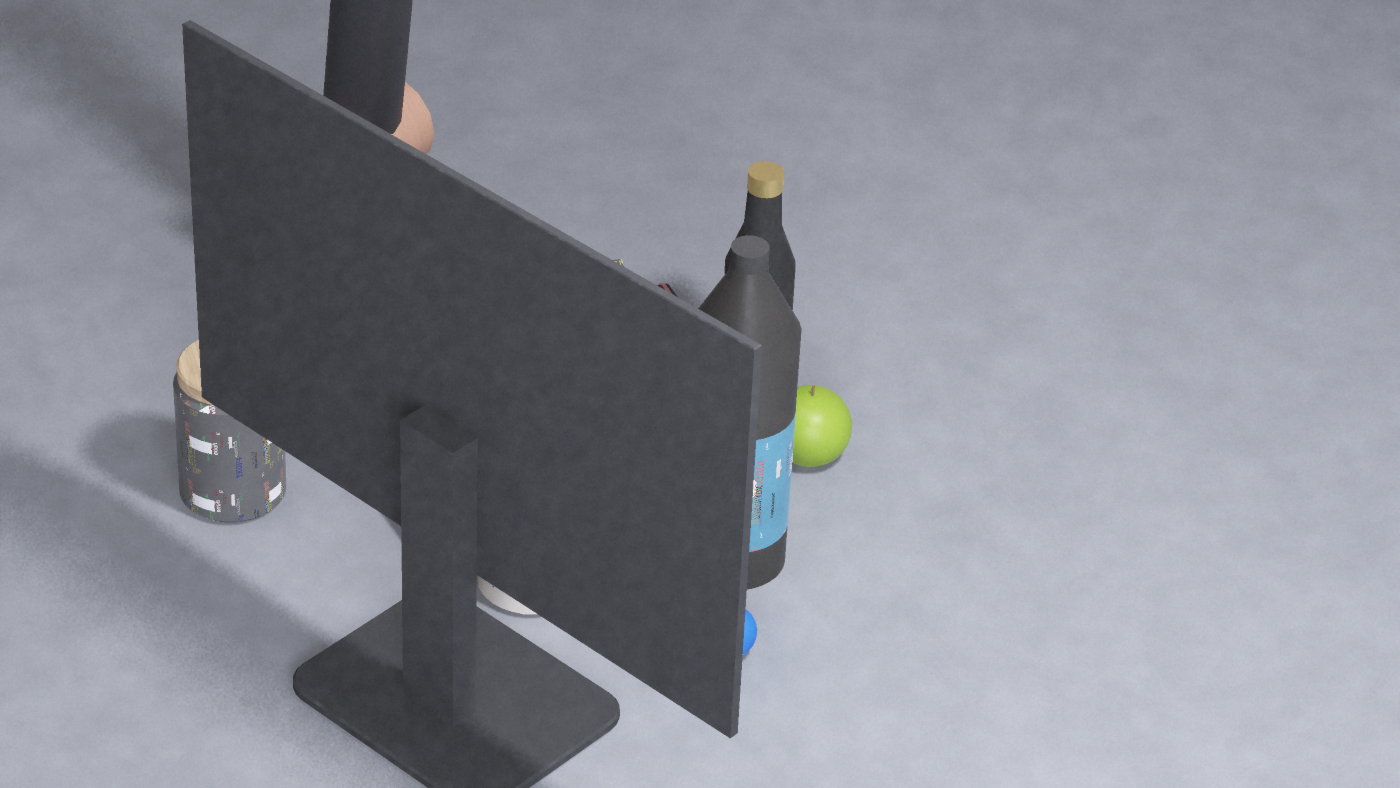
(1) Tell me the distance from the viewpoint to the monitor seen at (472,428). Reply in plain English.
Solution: From the viewpoint of this photo, the monitor seen at (472,428) is 8.8 feet away.
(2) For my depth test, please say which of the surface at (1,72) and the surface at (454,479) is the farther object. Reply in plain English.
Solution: Looking at the surface at (1,72) and the surface at (454,479), the one further back is the surface at (1,72).
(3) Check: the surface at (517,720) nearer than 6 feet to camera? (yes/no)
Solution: no
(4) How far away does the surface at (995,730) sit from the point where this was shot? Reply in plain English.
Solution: The estimated depth of the surface at (995,730) from the camera is 9.5 feet.
